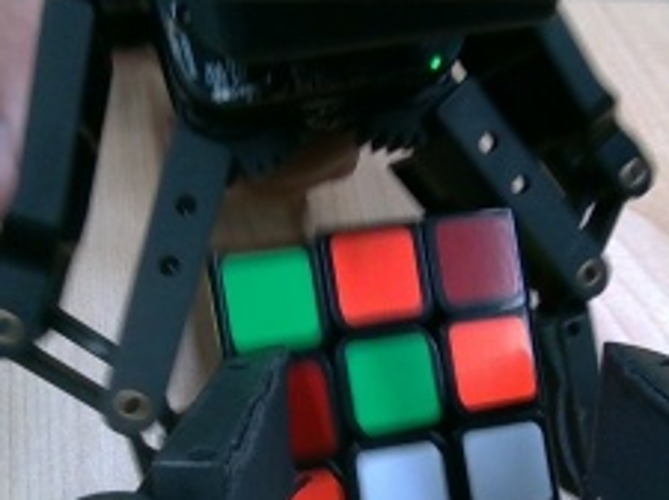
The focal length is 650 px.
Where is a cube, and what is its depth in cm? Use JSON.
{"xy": [399, 391], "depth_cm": 9.3}
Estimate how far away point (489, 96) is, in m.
0.127
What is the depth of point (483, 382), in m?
0.095
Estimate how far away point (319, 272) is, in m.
0.091
